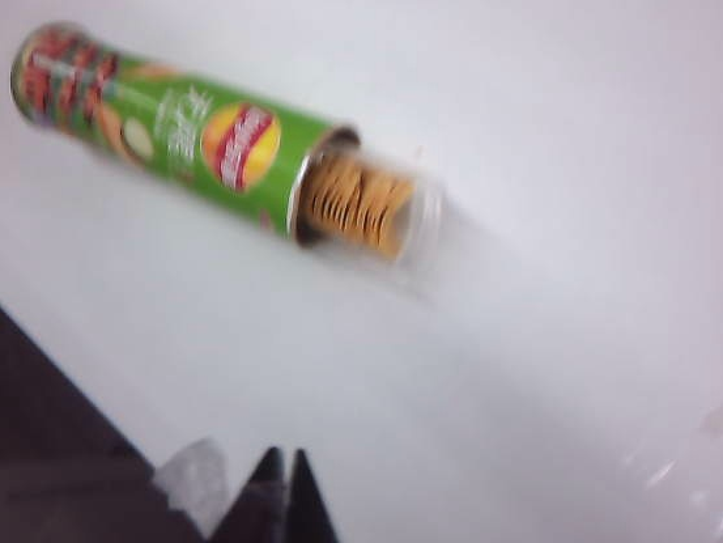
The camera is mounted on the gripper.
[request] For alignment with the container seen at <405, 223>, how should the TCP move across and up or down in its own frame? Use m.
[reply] right by 0.038 m, down by 0.073 m
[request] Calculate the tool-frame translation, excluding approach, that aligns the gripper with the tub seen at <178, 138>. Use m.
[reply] left by 0.082 m, down by 0.042 m
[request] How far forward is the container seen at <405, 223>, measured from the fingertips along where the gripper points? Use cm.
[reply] approximately 19.5 cm
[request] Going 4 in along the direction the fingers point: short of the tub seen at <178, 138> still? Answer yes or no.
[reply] yes
